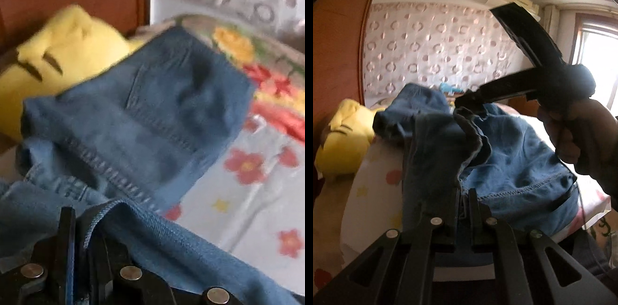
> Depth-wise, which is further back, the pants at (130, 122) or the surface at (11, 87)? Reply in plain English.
The farther one is the surface at (11, 87).
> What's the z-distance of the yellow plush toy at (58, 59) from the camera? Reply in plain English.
Roughly 21.4 inches.
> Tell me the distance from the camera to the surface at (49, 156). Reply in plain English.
9.0 inches.
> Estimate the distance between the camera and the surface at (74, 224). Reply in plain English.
4.1 inches, roughly.
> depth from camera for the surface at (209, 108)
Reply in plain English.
It's 11.9 inches away.
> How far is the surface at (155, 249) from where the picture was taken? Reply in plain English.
The camera is 5.1 inches from the surface at (155, 249).
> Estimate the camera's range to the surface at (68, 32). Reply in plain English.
It's 21.5 inches away.
